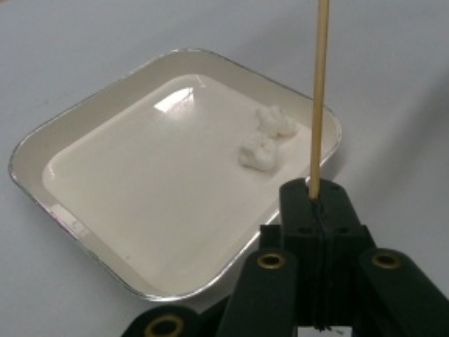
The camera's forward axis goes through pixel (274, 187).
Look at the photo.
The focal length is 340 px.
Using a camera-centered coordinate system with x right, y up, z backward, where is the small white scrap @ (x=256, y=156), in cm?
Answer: (-1.1, 1.8, -19.6)
